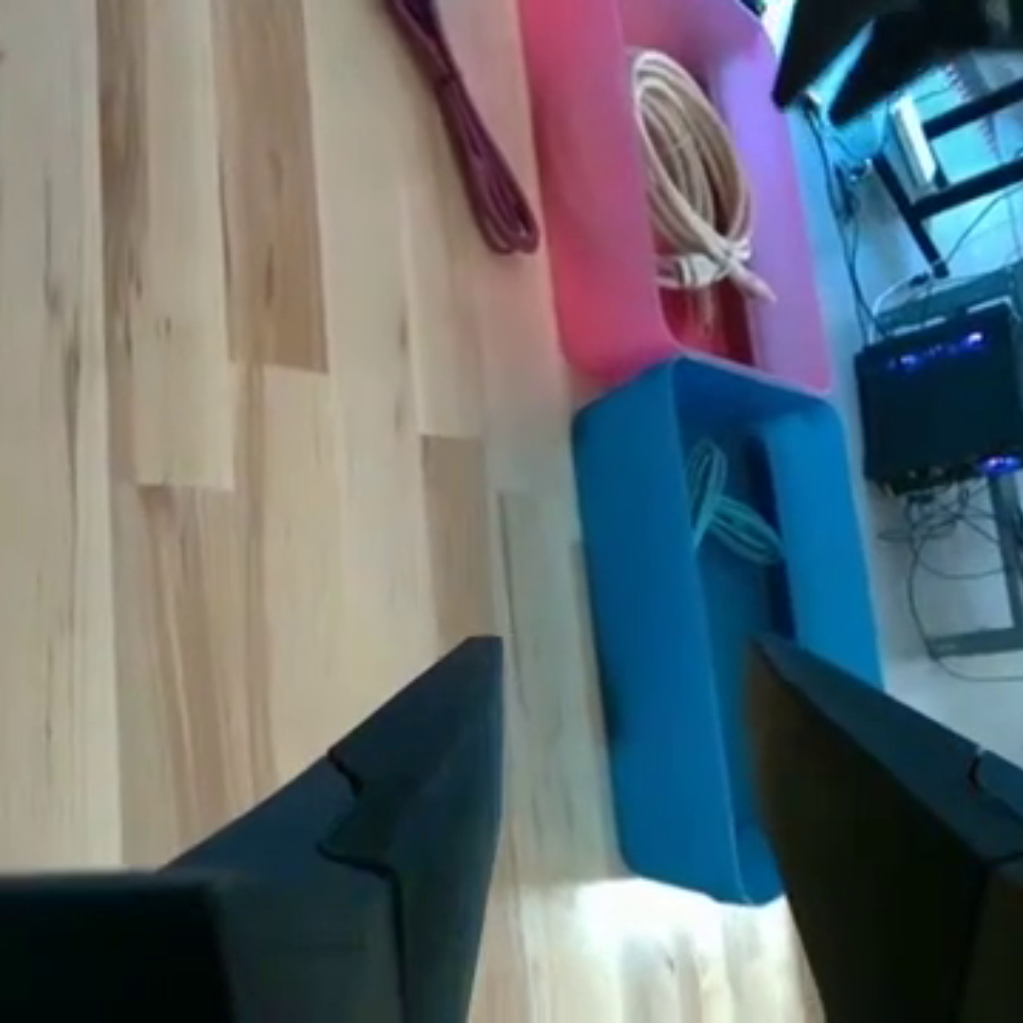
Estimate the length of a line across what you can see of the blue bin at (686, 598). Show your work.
Real size ≈ 25.8 cm
Edges: (703, 362), (766, 901)
Size in pixels = √((766 - 703)² + (901 - 362)²) = 543 px
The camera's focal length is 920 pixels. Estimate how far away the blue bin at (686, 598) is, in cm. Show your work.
Distance from the camera = focal length · real size / size in pixels = 920 · 25.8 / 543 = 43.7 cm
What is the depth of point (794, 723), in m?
0.087
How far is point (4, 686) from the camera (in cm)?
25.8
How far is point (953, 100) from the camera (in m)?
3.632
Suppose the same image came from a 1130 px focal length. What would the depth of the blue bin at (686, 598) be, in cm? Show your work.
Distance from the camera = focal length · real size / size in pixels = 1130 · 25.8 / 543 = 53.7 cm
